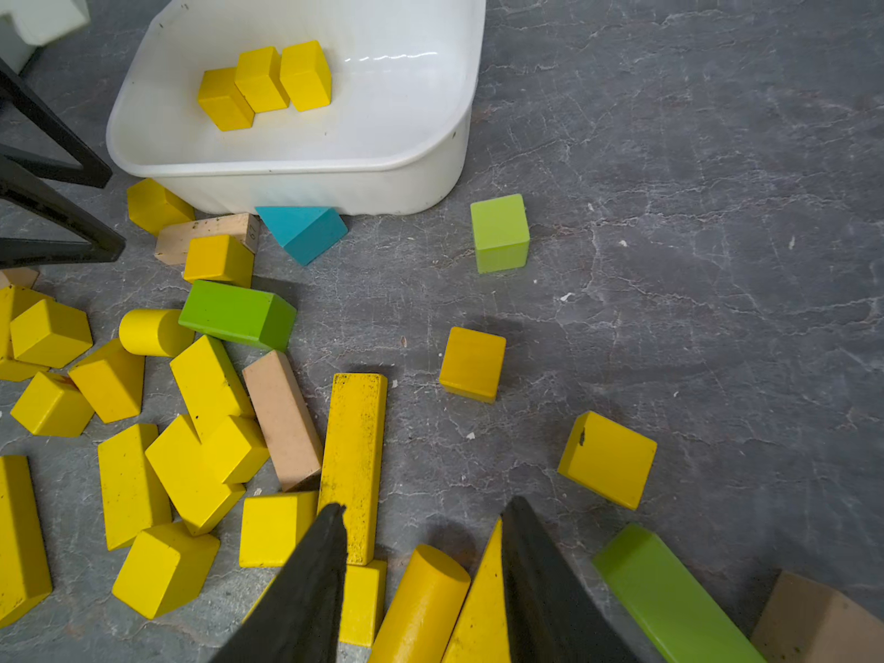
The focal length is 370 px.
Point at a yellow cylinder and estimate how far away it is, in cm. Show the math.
Location: (430, 597)
Opposite edges: (392, 601), (453, 627)
Apparent size = √((453 - 392)² + (627 - 601)²) = 66 px
True size ≈ 3.0 cm
Depth = focal length × true size / apparent size = 370 × 3.0 / 66 = 16.8 cm
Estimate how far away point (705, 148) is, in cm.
23.6
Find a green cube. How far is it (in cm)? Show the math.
Location: (500, 219)
Opposite edges: (473, 237), (528, 229)
Apparent size = √((528 - 473)² + (237 - 229)²) = 56 px
True size ≈ 3.1 cm
Depth = focal length × true size / apparent size = 370 × 3.1 / 56 = 20.5 cm
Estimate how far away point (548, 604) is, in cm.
6.3
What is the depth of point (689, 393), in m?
0.197
